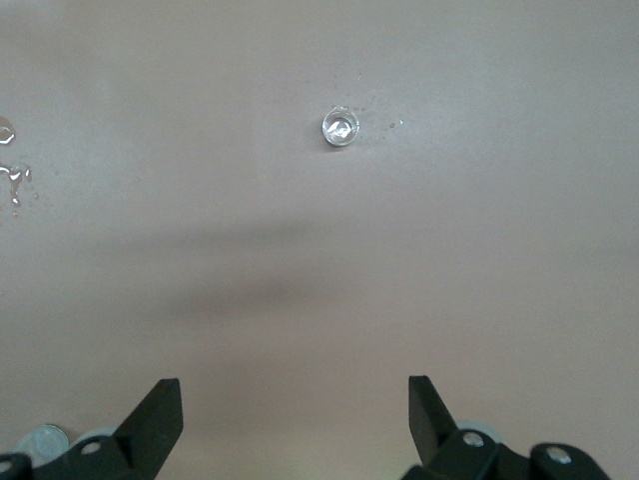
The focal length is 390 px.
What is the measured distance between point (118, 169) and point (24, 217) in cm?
17.6

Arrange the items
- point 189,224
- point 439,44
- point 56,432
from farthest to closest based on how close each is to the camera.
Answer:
point 56,432, point 189,224, point 439,44

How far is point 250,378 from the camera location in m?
0.639

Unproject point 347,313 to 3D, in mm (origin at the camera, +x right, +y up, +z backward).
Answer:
(41, -113, -612)

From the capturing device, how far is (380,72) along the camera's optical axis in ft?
1.794

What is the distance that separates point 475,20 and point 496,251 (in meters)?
0.330

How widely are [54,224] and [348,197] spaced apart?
18.31 inches

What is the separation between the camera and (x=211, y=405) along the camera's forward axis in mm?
650

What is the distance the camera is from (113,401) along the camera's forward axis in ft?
2.152

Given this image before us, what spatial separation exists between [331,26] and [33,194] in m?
0.520

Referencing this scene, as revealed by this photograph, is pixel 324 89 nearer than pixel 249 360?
Yes

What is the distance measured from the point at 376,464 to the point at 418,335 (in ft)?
0.804

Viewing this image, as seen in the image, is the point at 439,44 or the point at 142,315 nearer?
the point at 439,44

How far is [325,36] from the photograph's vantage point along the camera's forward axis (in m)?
0.541

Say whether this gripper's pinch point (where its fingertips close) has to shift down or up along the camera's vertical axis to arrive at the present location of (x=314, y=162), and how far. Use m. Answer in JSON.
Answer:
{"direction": "up", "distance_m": 0.177}

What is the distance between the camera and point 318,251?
0.596 metres

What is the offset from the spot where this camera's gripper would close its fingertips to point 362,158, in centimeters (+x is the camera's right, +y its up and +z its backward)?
(7.1, 18.2, -40.5)

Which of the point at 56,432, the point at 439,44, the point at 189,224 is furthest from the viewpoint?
the point at 56,432

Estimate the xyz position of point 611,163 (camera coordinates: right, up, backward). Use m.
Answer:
(0.421, 0.114, -0.556)

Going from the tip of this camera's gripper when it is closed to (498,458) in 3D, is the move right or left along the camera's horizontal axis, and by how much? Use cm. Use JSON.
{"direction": "right", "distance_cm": 5.7}

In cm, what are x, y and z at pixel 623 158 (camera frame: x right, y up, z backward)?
(43.7, 12.0, -55.4)

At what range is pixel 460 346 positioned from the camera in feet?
2.017

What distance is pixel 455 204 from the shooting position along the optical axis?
0.576 metres

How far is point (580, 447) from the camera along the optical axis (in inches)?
25.13

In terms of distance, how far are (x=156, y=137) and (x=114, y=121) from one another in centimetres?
6.7

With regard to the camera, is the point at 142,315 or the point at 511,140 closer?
the point at 511,140

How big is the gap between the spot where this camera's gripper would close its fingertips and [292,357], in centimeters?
48.4
